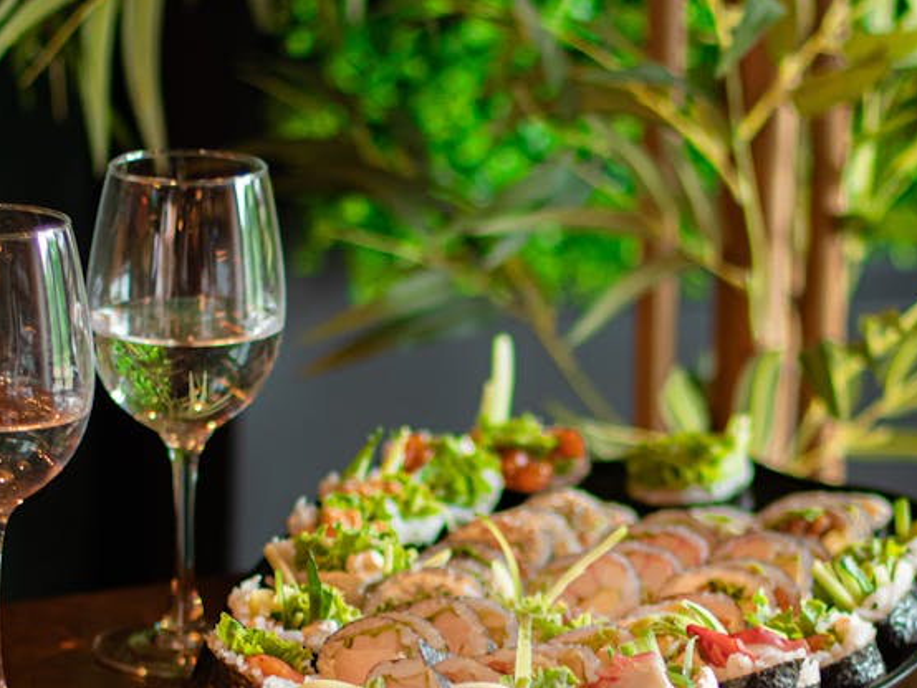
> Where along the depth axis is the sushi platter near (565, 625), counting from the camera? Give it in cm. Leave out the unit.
127
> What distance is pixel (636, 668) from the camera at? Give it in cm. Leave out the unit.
120
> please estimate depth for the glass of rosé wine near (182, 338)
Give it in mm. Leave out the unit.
1330
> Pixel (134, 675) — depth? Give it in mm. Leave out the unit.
1372
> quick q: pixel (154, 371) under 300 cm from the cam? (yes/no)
Yes
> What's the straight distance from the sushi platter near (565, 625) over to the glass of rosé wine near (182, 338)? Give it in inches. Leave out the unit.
8
